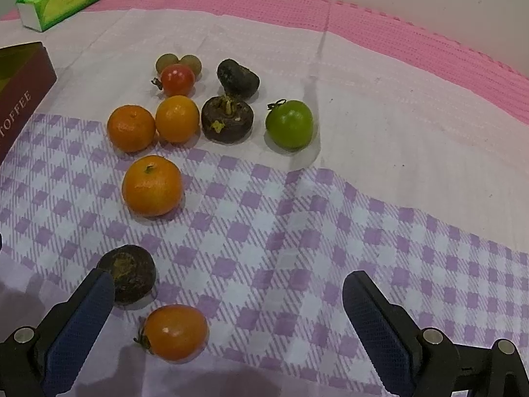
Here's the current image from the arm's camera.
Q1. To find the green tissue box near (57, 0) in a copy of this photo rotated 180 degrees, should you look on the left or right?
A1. Right.

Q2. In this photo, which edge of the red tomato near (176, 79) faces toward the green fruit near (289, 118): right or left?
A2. Right.

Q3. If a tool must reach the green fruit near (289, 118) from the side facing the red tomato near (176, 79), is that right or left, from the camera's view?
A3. Left.

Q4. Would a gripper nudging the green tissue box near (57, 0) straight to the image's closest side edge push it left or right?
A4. Left.

